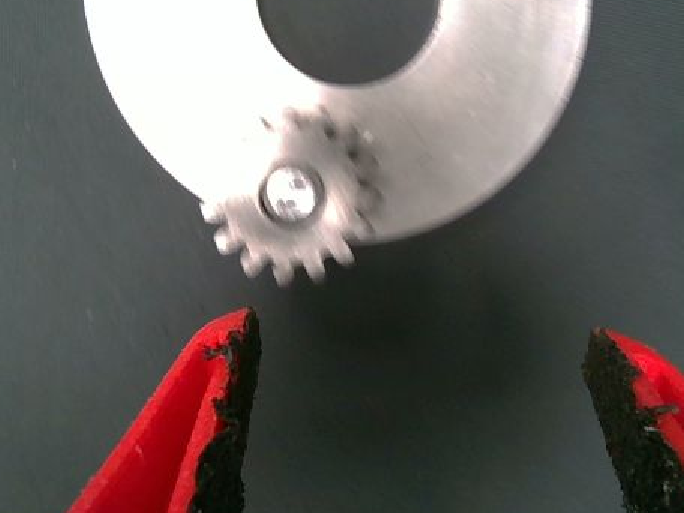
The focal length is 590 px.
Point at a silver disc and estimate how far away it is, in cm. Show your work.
Position in the image: (191, 65)
Opposite edges: (92, 36), (585, 36)
Size in the image = 585 - 92 = 493 px
True size ~ 13.5 cm
Depth = focal length * true size / size in the image = 590 * 13.5 / 493 = 16.2 cm
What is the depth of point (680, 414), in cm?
7.8
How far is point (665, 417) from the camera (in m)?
0.076
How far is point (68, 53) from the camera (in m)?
0.153
